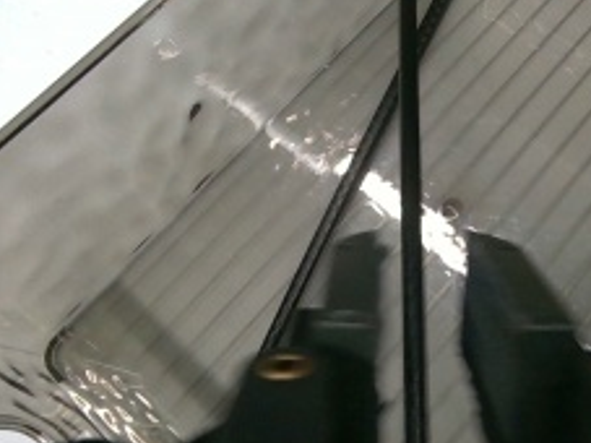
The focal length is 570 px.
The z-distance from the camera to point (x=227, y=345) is 19 cm.
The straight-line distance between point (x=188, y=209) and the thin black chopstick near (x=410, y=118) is 9 cm.
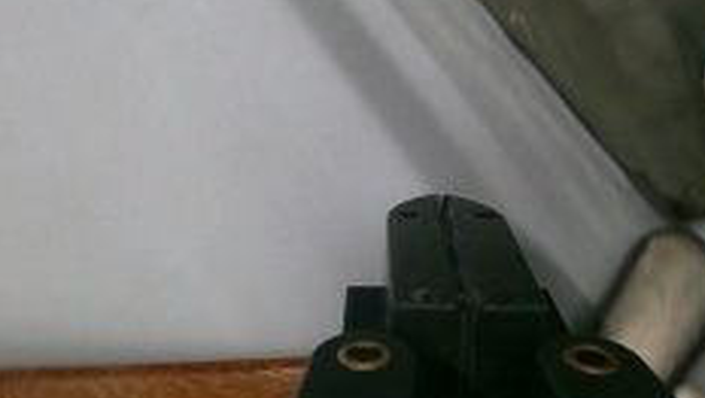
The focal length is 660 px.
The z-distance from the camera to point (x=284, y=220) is 11 cm.
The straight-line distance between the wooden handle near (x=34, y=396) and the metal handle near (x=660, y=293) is 10 cm.
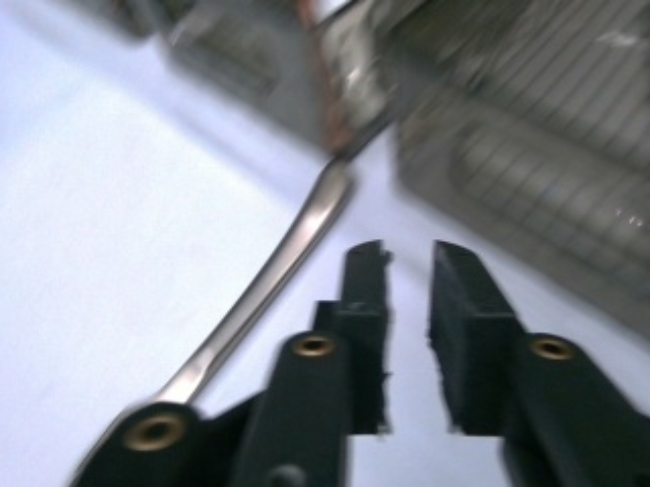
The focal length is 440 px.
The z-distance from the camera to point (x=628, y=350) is 15 cm.
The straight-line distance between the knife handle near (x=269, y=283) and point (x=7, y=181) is 17 cm.
